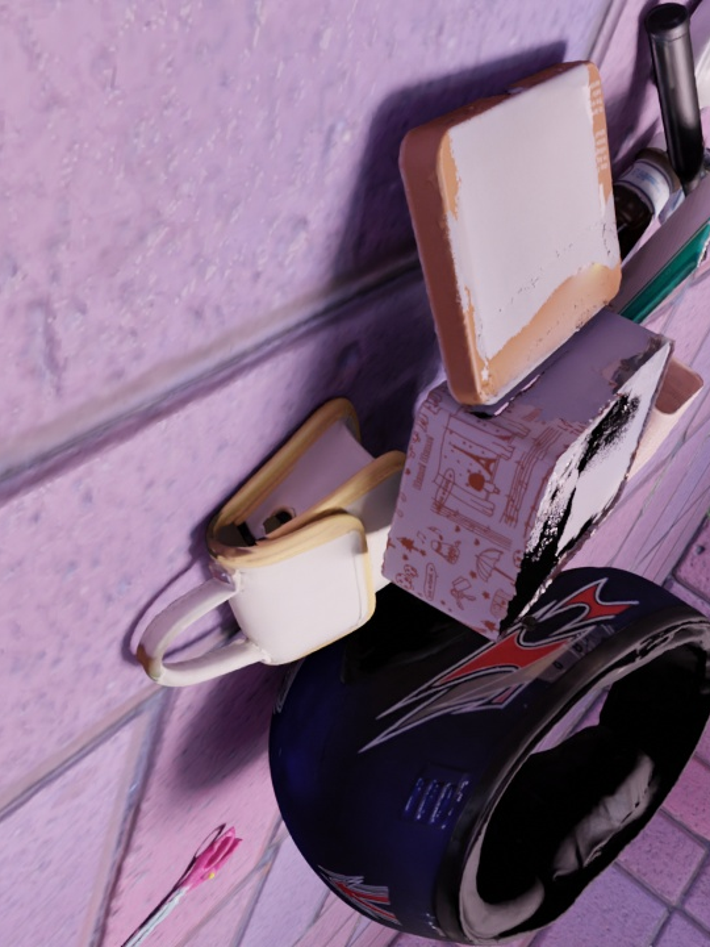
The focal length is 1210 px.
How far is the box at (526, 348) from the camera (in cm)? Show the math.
Endpoints: (541, 72), (515, 620)
True size ≈ 28.8 cm
Apparent size = sqrt((541 - 515)^2 + (620 - 72)^2) = 549 px
Depth = focal length * true size / apparent size = 1210 * 28.8 / 549 = 63.5 cm
